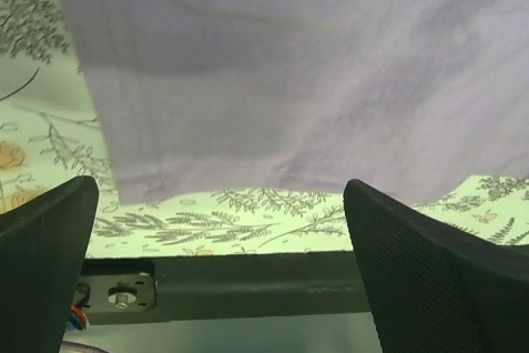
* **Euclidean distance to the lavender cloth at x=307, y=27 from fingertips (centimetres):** 6.2
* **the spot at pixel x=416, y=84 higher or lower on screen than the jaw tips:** higher
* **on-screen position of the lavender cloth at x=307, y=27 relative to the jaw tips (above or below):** above
